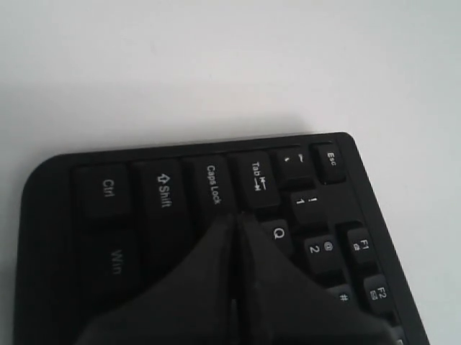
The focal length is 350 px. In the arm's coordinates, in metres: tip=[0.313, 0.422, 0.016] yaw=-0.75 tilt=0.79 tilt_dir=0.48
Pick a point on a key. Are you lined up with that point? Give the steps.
Key: pixel (101, 185)
Going straight down, the gripper lands at: (211, 264)
Error right in the image ≈ -0.045 m
Error up in the image ≈ 0.024 m
Image right, in the arm's axes = (cos(yaw), sin(yaw)) = (cos(-0.75), sin(-0.75)) = (0.732, -0.682)
Image up, in the arm's axes = (-sin(yaw), cos(yaw)) = (0.682, 0.732)
Move = error right * image right + error up * image up = -0.045 * (0.732, -0.682) + 0.024 * (0.682, 0.732) = (-0.017, 0.048) m
Goal = tip + move = (0.313, 0.422) + (-0.017, 0.048) = (0.296, 0.470) m
Distance to move = sqrt((-0.017)^2 + 0.048^2) = 0.051 m
Lined up (within 0.02 m)? 0.051 >= 0.02, so no
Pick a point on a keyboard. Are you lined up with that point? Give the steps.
Keyboard: pixel (112, 218)
Going straight down, the gripper lands at: (211, 264)
Error right in the image ≈ -0.040 m
Error up in the image ≈ 0.012 m
Image right, in the arm's axes = (cos(yaw), sin(yaw)) = (cos(-0.75), sin(-0.75)) = (0.732, -0.682)
Image up, in the arm's axes = (-sin(yaw), cos(yaw)) = (0.682, 0.732)
Move = error right * image right + error up * image up = -0.040 * (0.732, -0.682) + 0.012 * (0.682, 0.732) = (-0.021, 0.036) m
Goal = tip + move = (0.313, 0.422) + (-0.021, 0.036) = (0.292, 0.458) m
Distance to move = sqrt((-0.021)^2 + 0.036^2) = 0.042 m
Lined up (within 0.02 m)? 0.042 >= 0.02, so no
